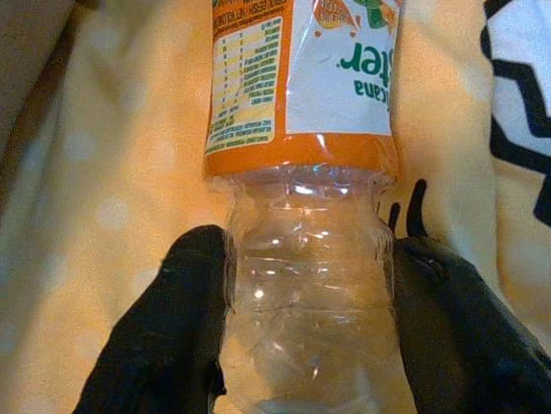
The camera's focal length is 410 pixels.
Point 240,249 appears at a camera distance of 4 in.
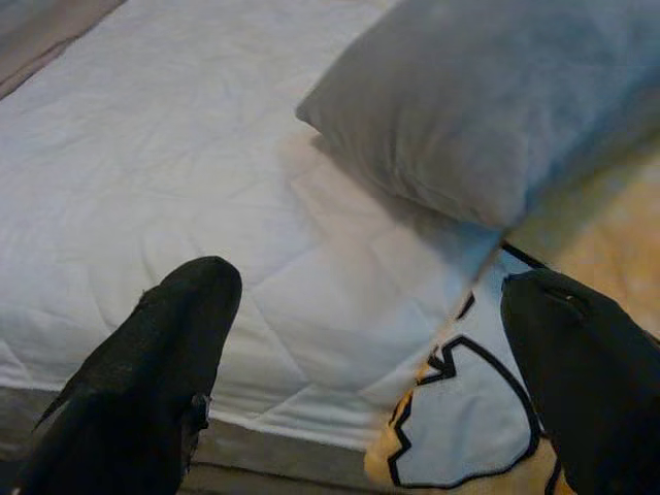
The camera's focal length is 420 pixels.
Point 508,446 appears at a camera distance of 11 in.
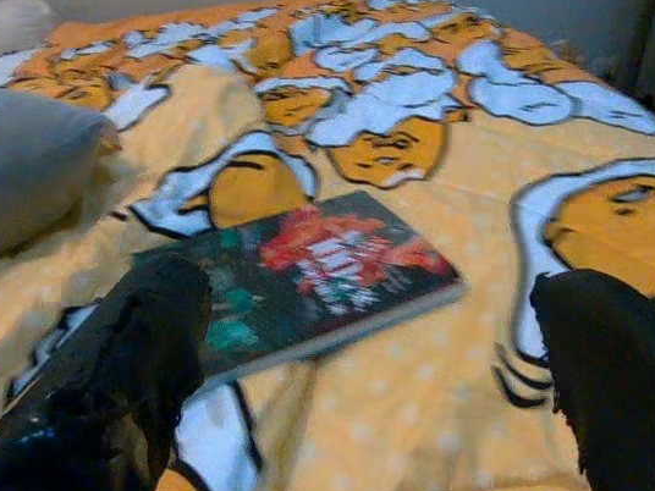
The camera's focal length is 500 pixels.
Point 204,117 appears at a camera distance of 18 in.
